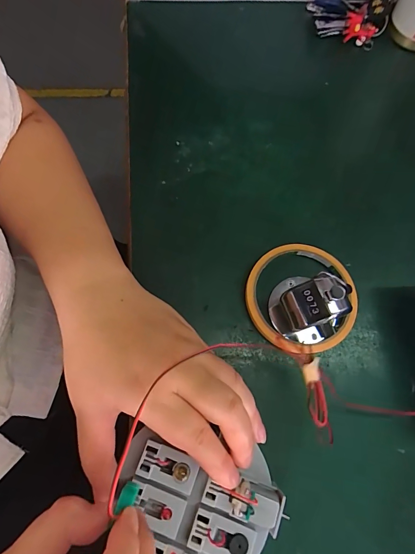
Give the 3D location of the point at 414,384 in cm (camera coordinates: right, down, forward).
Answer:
(16.4, 8.5, 26.0)

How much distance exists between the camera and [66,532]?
0.173 meters

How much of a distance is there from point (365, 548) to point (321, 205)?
10.28 inches

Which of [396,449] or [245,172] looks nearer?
[396,449]

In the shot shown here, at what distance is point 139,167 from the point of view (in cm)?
29.7

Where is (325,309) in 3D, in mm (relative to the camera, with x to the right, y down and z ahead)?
(80, 22, 220)

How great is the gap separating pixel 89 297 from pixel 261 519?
0.570 ft

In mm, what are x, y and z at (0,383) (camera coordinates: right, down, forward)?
(-176, 90, 281)

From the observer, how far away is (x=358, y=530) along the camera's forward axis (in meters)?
0.226

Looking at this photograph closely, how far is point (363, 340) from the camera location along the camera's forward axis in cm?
26.7

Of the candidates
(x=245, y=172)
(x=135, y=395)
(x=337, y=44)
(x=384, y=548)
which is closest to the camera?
(x=135, y=395)

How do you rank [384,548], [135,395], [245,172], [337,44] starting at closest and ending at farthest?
[135,395] < [384,548] < [245,172] < [337,44]

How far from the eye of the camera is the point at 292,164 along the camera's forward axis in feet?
1.006

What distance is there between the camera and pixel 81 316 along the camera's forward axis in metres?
0.215

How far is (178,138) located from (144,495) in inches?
11.36

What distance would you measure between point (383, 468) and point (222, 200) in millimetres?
247

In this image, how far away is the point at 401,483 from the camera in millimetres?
237

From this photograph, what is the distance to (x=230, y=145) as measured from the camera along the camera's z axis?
311 millimetres

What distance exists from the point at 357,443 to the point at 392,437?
1.09 inches

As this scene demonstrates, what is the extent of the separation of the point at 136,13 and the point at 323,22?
208mm

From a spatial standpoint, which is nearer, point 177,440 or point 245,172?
point 177,440

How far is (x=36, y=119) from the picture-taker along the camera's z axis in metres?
0.290

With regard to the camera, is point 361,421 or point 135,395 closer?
point 135,395
